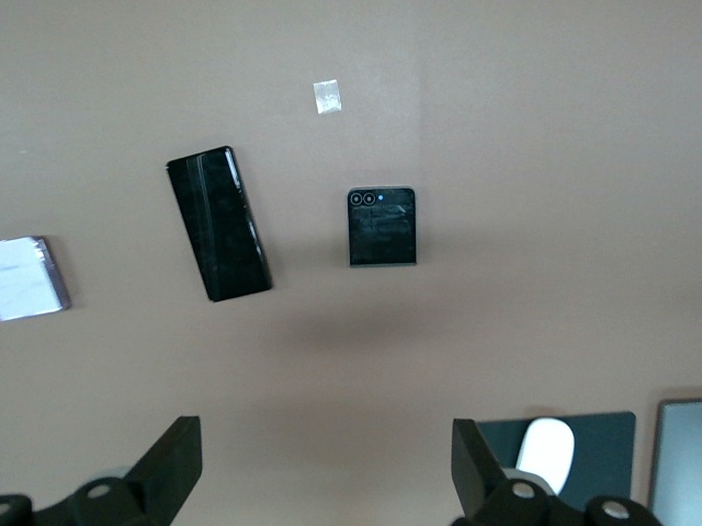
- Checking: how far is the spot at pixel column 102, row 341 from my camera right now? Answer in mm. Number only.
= 489
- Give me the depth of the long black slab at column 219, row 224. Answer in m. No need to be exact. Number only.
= 0.45
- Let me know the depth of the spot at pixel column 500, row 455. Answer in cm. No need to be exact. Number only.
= 51
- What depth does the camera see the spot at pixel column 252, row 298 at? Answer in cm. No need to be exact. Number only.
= 47
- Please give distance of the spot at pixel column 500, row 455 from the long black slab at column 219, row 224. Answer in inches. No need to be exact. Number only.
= 17
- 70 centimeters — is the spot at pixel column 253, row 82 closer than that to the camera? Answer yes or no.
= Yes.
